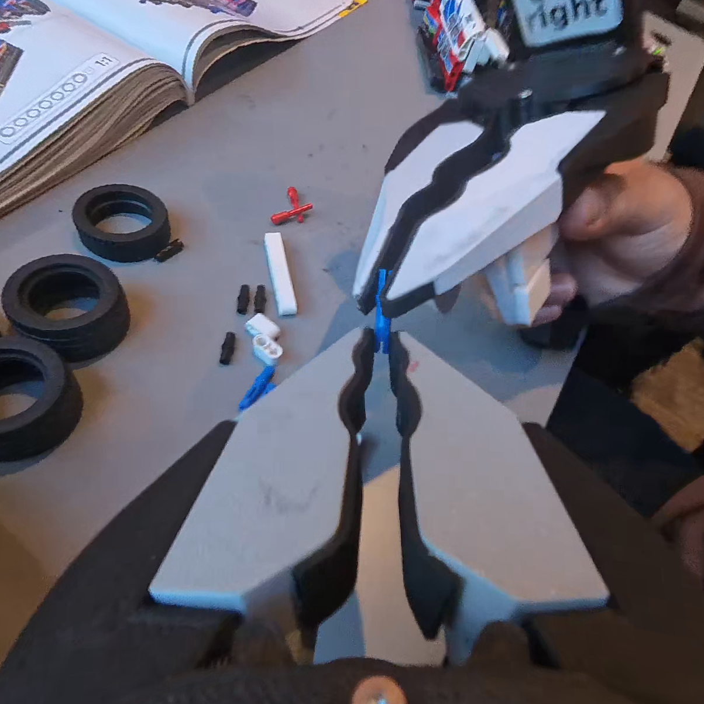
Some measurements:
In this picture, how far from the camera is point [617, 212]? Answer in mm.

Around 178 mm.

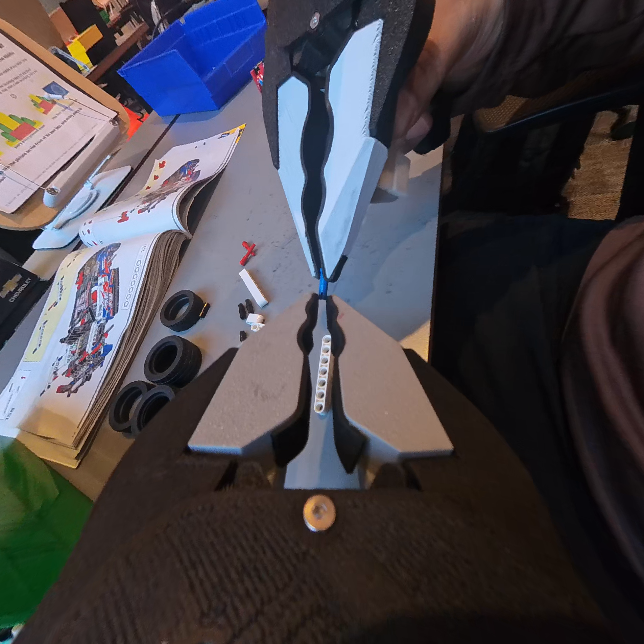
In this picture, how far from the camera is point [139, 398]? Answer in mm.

Around 250 mm.

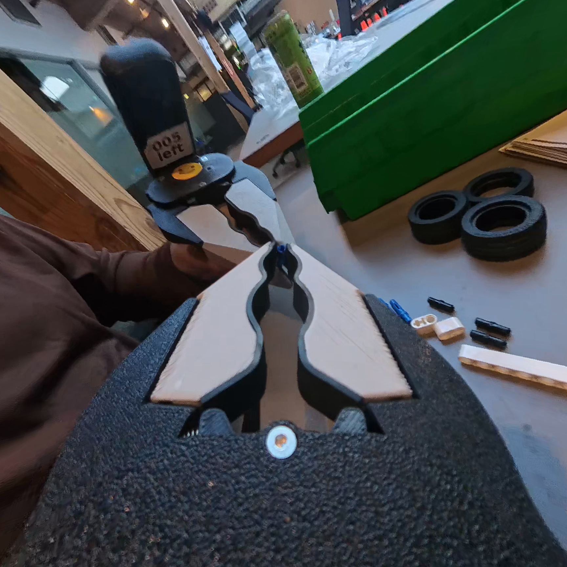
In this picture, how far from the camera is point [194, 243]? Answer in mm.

Around 172 mm.

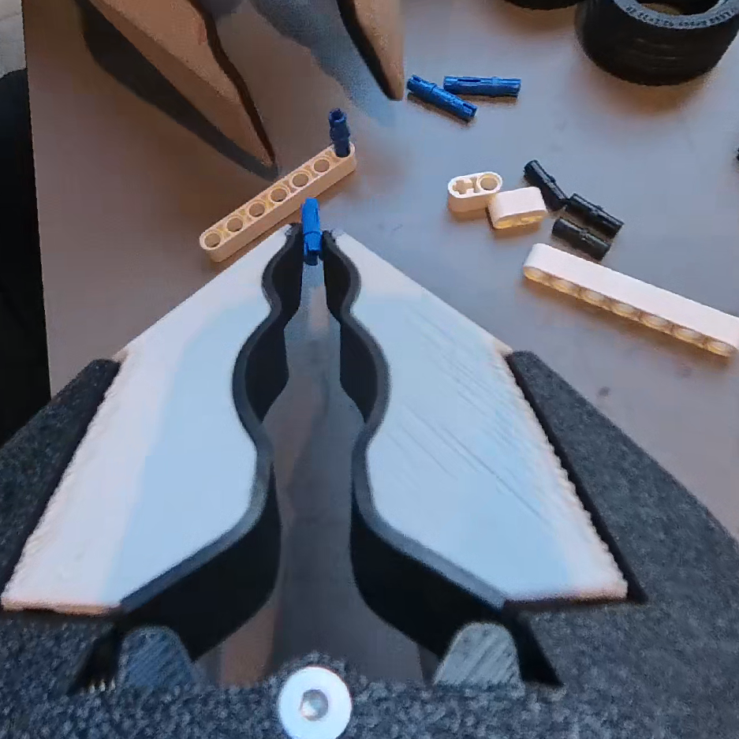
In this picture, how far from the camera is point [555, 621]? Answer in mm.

Around 67 mm.

